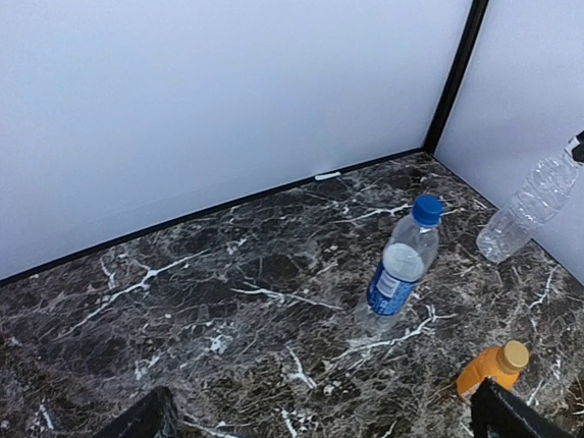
- Is it true that advancing the gripper 60 cm would make its fingertips undershoot the white barcode?
- No
- Are the jaws located left of the white barcode in this frame?
- Yes
- Considering only the image's vertical axis, to reach the blue cap at (429, 208), which way does the white barcode need to move?
- Up
- As pictured, are the gripper fingers to the right or the left of the blue cap at (429, 208)?
- Left
- gripper left of the blue-capped bottle?
- Yes
